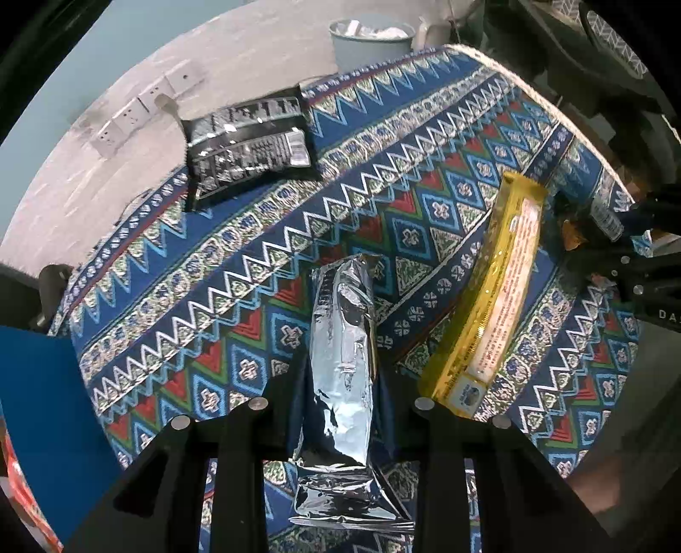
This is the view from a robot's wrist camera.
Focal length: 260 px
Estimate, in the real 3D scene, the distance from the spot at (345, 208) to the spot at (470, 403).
around 15.4 cm
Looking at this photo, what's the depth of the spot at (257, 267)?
around 17.6 cm
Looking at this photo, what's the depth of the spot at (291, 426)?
around 7.2 cm
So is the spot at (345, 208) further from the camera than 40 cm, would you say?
no
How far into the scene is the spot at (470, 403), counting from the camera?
around 11.4 cm
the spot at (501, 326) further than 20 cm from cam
no
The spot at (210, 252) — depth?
around 17.9 cm
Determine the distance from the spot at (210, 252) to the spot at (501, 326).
around 20.1 cm
